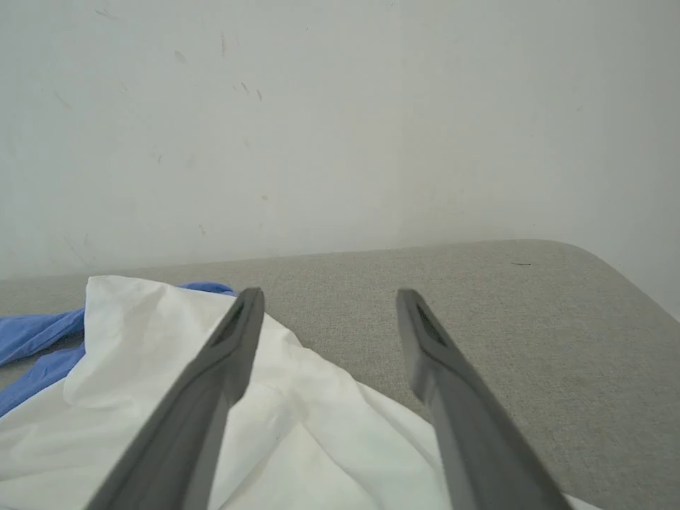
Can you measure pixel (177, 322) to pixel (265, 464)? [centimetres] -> 14
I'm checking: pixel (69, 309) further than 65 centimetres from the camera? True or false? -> false
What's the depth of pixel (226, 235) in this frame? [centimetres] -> 61
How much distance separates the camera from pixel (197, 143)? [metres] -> 0.52
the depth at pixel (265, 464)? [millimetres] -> 215
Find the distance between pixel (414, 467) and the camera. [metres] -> 0.20
